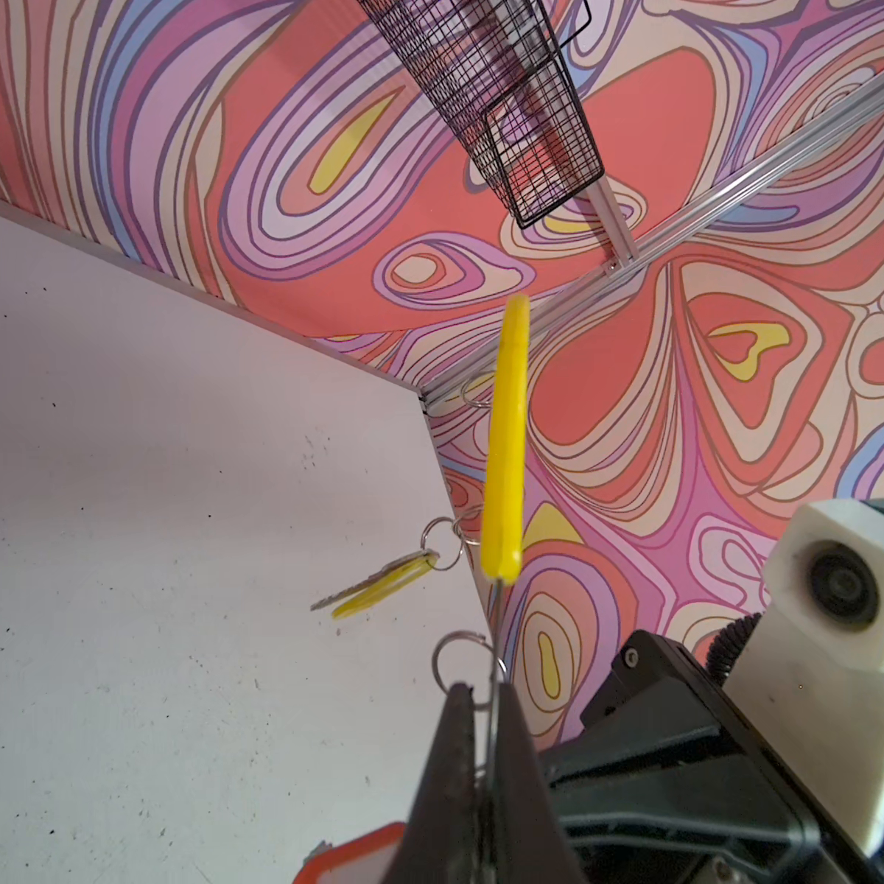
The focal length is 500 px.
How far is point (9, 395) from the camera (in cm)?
38.4
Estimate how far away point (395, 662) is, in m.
0.595
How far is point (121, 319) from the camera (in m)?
0.496
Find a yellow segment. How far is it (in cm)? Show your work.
Location: (338, 155)
Opposite edges: (312, 192), (373, 105)
Span in the image = sqrt((373 - 312)^2 + (192 - 105)^2) = 106 px
Real span ≈ 11.4 cm
Depth = focal length * real span / span in the image = 500 * 11.4 / 106 = 53.8 cm
